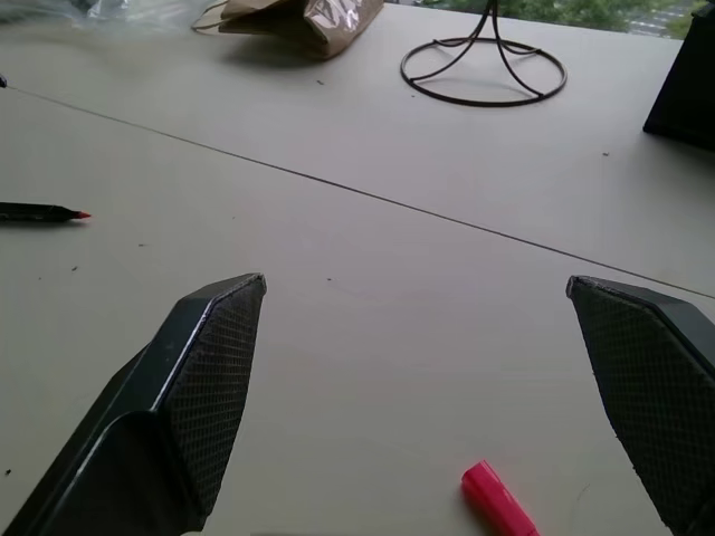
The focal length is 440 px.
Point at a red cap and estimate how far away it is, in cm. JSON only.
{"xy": [485, 491], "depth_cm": 15.5}
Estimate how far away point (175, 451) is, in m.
0.061
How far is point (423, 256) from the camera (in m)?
0.251
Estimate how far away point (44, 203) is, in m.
0.299
